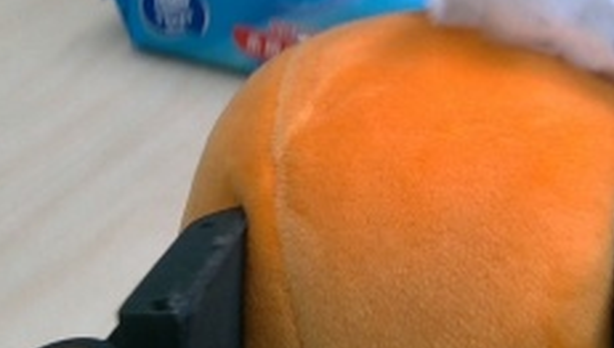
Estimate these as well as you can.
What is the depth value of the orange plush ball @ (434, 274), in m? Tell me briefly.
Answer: The depth of the orange plush ball @ (434, 274) is 0.076 m.
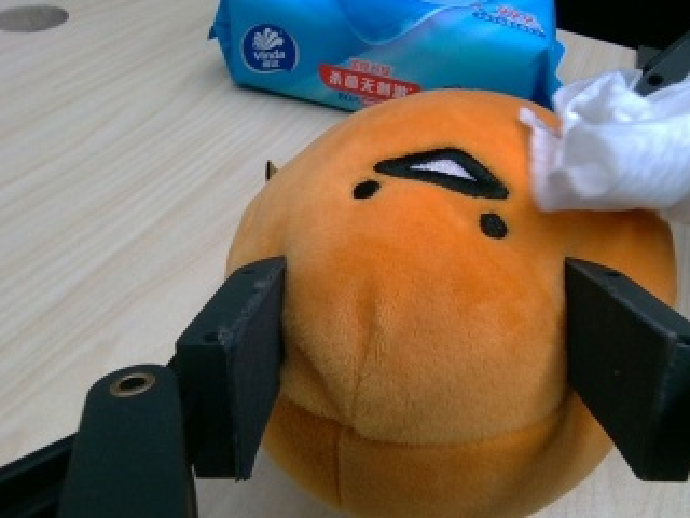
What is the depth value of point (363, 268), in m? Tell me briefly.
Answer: The depth of point (363, 268) is 0.080 m.
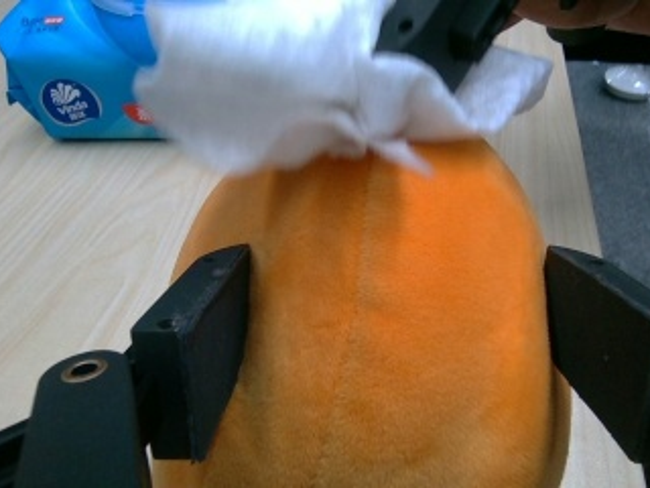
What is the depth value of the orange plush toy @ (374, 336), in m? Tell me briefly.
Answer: The depth of the orange plush toy @ (374, 336) is 0.073 m.
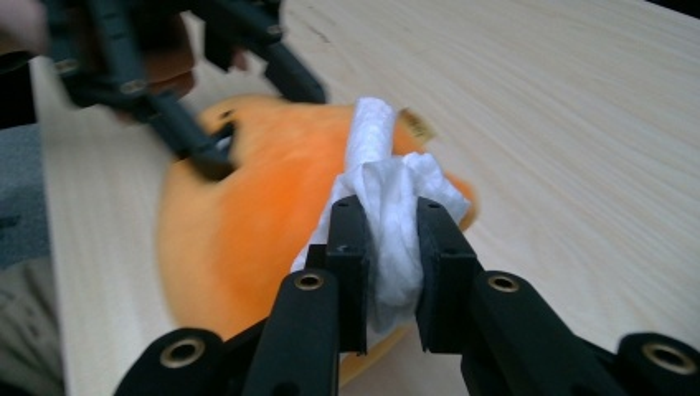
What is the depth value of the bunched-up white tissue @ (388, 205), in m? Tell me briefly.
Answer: The depth of the bunched-up white tissue @ (388, 205) is 0.085 m.
